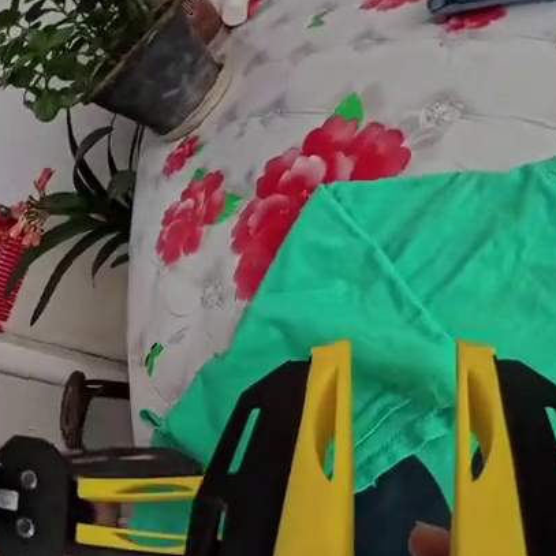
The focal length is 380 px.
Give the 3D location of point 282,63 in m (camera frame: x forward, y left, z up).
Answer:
(0.607, 0.010, 0.358)

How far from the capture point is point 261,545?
6.0 centimetres

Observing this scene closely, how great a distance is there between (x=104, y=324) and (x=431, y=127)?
7.188 feet

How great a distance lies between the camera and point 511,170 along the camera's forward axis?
0.254 meters

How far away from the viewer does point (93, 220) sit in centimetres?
120.4

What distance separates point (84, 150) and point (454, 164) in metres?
0.918

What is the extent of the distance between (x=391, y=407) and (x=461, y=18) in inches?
17.97

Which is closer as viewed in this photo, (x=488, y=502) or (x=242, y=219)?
(x=488, y=502)

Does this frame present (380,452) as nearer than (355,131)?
Yes

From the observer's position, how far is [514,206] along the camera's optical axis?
0.241 meters

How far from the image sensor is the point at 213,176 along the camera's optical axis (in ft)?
1.908

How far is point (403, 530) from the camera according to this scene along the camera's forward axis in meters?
0.208

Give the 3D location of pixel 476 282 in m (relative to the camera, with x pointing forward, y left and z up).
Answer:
(0.243, -0.136, 0.001)

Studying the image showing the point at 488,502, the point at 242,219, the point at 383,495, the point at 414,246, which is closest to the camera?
the point at 488,502

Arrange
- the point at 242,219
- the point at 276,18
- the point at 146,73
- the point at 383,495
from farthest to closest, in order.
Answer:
the point at 276,18, the point at 146,73, the point at 242,219, the point at 383,495

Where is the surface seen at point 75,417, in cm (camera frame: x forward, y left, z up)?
(177.1, 106.0, -63.9)

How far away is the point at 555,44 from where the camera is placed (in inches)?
11.18

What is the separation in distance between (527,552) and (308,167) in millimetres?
425

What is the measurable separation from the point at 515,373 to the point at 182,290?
465 mm

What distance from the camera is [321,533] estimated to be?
0.195 feet

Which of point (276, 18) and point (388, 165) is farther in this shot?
point (276, 18)

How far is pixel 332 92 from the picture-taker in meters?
0.469

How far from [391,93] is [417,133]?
8.2cm
